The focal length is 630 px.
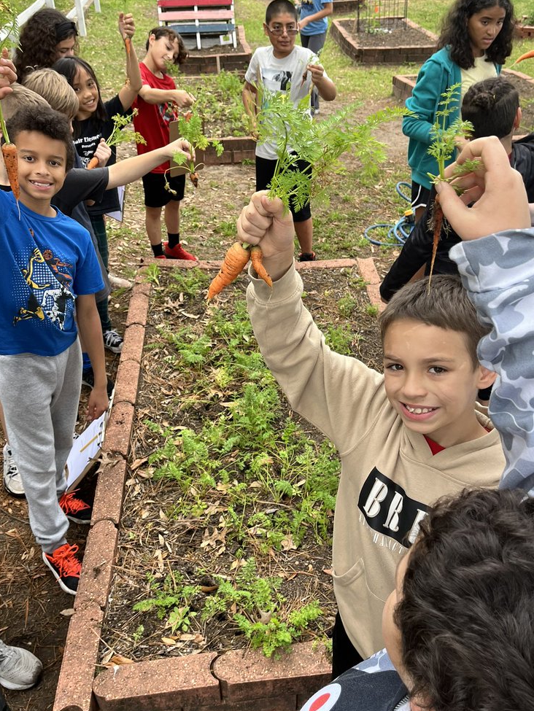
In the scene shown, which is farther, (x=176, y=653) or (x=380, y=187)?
(x=380, y=187)

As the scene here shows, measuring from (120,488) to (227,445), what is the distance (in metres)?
0.64

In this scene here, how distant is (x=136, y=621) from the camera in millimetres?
2753

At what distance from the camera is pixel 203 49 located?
11.8 metres

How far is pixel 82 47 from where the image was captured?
38.6 feet

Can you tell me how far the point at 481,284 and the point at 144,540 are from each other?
2.39 m

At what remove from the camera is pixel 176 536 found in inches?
125

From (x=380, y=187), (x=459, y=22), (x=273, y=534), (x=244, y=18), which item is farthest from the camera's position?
(x=244, y=18)

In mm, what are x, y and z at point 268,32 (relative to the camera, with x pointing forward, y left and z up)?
(4809, -8, 2468)

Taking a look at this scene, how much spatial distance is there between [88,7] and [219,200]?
11.4m

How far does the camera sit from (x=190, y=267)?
5223mm

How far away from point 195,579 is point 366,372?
1.61m

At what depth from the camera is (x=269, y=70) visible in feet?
16.1

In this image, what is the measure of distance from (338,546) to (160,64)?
4266 mm

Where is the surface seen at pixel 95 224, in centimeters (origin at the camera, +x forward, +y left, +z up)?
(439, 120, 92)

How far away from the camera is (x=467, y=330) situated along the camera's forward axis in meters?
1.64

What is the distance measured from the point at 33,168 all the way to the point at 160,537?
6.01 ft

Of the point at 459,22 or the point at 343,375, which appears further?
the point at 459,22

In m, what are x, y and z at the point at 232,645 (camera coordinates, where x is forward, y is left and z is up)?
(2.66, 0.15, -1.24)

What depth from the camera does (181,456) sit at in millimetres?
3564

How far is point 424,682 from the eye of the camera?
90 cm

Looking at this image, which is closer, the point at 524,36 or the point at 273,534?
the point at 273,534

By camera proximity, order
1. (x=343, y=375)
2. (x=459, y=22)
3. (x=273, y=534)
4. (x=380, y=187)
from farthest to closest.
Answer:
(x=380, y=187), (x=459, y=22), (x=273, y=534), (x=343, y=375)
